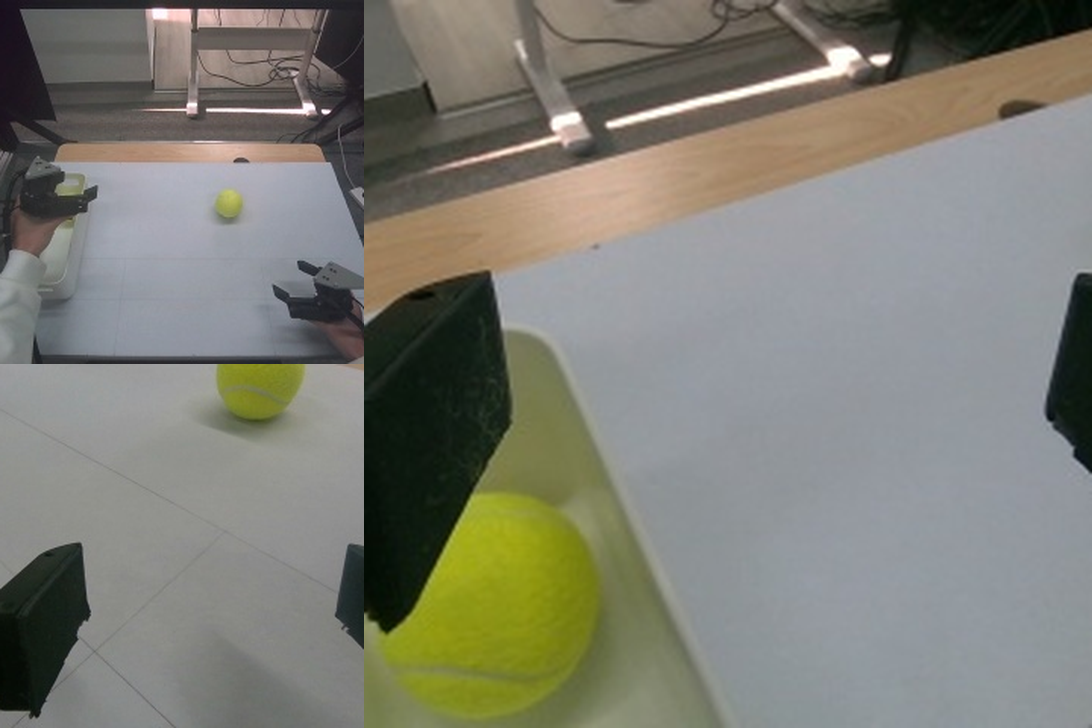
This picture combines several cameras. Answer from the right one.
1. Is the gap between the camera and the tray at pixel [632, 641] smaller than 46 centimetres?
yes
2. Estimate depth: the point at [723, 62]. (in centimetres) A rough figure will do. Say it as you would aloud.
one hundred eighty centimetres
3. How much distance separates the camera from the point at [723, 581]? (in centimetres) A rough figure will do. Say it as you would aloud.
twenty-five centimetres
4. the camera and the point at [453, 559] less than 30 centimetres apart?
yes
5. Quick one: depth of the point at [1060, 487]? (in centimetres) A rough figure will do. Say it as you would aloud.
twenty-seven centimetres
